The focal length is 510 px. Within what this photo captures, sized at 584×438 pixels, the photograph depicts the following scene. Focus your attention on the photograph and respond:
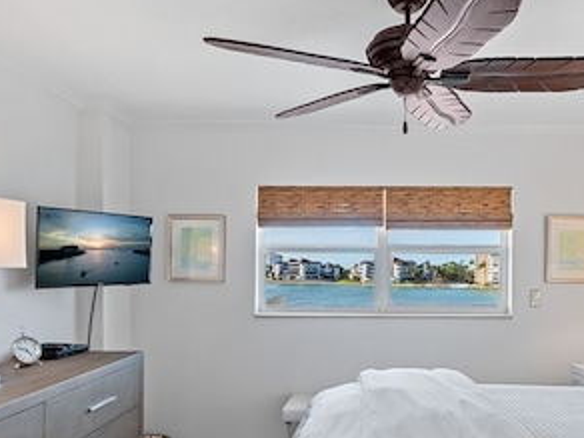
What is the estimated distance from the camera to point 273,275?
12.6ft

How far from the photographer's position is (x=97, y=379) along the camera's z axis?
8.27ft

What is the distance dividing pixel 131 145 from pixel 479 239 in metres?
2.63

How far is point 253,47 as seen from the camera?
5.51ft

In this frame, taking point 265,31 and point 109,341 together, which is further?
point 109,341

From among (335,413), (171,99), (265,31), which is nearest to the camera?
(335,413)

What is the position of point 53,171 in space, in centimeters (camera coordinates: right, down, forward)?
(-139, -26, 332)

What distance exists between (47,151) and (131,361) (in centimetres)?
136

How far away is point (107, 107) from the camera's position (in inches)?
141

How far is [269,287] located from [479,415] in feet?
7.78

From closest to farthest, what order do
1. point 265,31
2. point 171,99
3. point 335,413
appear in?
point 335,413, point 265,31, point 171,99

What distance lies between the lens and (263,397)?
364 cm

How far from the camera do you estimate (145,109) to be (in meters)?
3.63

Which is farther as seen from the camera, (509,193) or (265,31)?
(509,193)

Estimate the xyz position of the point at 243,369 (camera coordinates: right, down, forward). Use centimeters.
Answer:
(-32, 110, 368)

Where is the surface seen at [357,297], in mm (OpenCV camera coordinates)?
(509, 595, 3722)

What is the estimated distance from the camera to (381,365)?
354 centimetres

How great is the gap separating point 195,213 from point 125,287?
2.35ft

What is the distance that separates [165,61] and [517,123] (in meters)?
2.36

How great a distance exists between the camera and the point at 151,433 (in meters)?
3.73

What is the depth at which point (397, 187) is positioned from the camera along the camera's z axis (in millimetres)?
3665

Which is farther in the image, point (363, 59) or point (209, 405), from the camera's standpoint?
point (209, 405)

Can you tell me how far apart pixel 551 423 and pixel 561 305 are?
6.07ft
